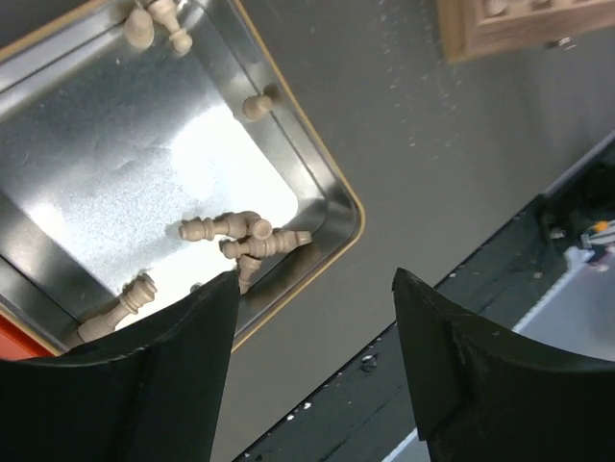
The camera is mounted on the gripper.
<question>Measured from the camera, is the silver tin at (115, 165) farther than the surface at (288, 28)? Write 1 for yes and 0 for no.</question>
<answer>0</answer>
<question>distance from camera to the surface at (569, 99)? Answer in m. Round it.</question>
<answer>0.41 m</answer>
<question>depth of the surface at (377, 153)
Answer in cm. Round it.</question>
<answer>31 cm</answer>
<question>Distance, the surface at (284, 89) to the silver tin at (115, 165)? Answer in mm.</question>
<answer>112 mm</answer>
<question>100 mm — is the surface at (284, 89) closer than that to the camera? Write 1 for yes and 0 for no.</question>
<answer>0</answer>
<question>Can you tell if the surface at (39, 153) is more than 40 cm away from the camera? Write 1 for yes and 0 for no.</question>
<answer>0</answer>
